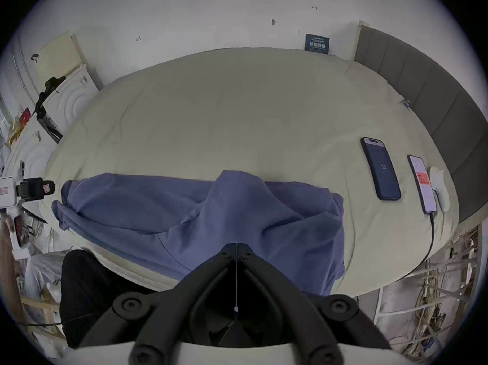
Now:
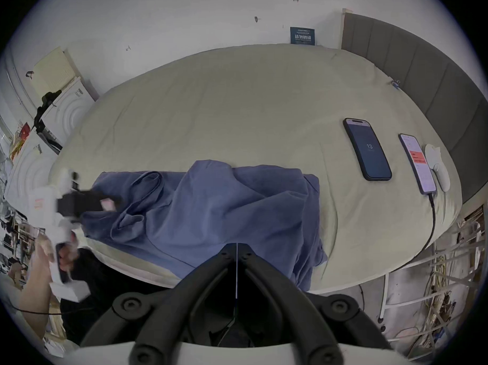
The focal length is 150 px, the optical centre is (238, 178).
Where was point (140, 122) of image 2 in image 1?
[151, 118]
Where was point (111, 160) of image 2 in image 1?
[118, 158]
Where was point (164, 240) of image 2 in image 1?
[191, 256]
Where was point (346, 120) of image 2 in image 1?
[364, 139]
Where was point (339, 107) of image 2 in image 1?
[358, 125]
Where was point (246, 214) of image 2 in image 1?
[286, 234]
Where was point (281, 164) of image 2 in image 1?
[306, 180]
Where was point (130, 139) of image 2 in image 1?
[140, 137]
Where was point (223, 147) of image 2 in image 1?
[248, 157]
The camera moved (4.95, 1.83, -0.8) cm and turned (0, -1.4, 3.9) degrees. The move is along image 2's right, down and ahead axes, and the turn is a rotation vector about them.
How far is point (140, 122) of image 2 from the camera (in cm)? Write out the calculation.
Same point in image 1: (151, 118)
Lens distortion: too large to triangulate
Depth: about 37.2 cm
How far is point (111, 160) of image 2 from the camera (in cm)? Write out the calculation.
Same point in image 1: (118, 158)
Lens distortion: too large to triangulate
Depth: about 31.4 cm
